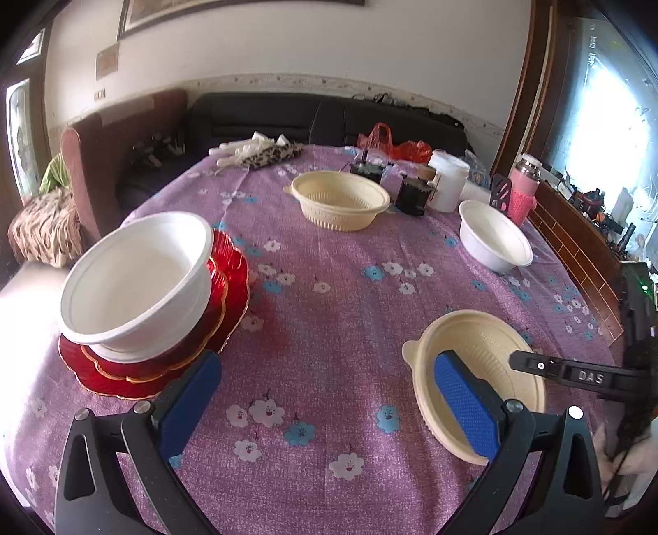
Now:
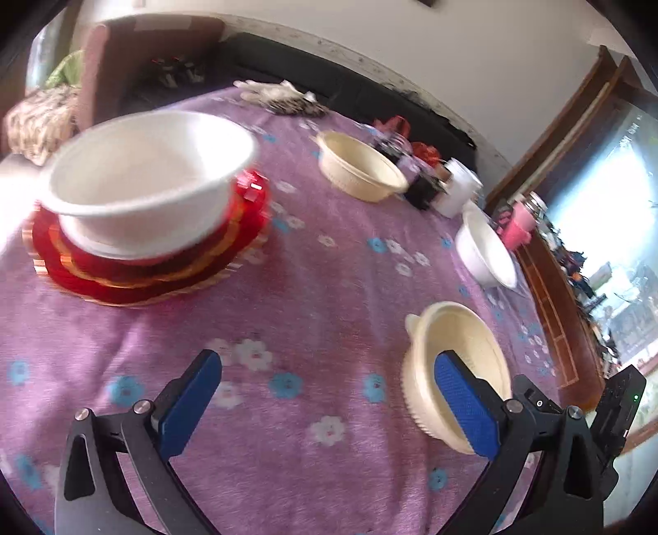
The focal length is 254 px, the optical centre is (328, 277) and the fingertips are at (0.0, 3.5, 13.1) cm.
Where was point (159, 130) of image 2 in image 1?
[138, 237]
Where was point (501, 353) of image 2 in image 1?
[524, 344]
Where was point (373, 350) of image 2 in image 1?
[381, 383]
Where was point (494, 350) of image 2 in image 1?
[516, 344]
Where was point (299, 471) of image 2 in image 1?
[324, 505]
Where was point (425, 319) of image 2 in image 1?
[423, 341]
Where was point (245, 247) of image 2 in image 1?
[239, 319]
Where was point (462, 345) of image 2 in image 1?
[483, 347]
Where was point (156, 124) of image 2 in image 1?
[133, 233]
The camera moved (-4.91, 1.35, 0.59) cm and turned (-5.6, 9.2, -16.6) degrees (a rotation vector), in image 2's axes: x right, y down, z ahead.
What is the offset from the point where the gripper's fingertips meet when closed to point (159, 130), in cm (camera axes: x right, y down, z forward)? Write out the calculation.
Match in image 1: (138, 237)
Lens distortion: large, but it has little effect on this depth
Without the rotation = (138, 237) rotated by (5.6, -9.2, 16.6) degrees = (85, 134)
Disparity in x = 85 - 159 = -74 px
Pixels from centre = 85 - 328 = -243 px
Depth = (focal length × move right - pixels from centre × move ahead) / disparity = (254 × (-4.91) - (-243) × 0.59) / (-74) = (-1247.14 - (-143.37)) / (-74) = -1103.77 / (-74) = 14.9 cm
Right of the camera ≈ -14.1 cm
Down from the camera ≈ -12.2 cm
Offset = (right, down, depth) - fingertips = (-14.1, -12.2, 14.9) - (0.0, 3.5, 13.1) = (-14.1, -15.7, 1.8) cm
Would the fingertips close on that exact spot? no
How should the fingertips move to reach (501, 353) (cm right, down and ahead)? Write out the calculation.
Match in image 1: (524, 344)
Lens distortion: large, but it has little effect on this depth
Without the rotation = (524, 344) rotated by (5.6, -9.2, 16.6) degrees = (442, 354)
Disparity in x = 442 - 501 = -59 px
Pixels from centre = 442 - 328 = 114 px
Depth = (focal length × move right - pixels from centre × move ahead) / disparity = (254 × (-4.91) - 114 × 0.59) / (-59) = (-1247.14 - 67.26) / (-59) = -1314.4 / (-59) = 22.3 cm
Right of the camera ≈ 19.1 cm
Down from the camera ≈ 8.5 cm
Offset = (right, down, depth) - fingertips = (19.1, 8.5, 22.3) - (0.0, 3.5, 13.1) = (19.1, 5.0, 9.2) cm
Would the fingertips close on that exact spot? no
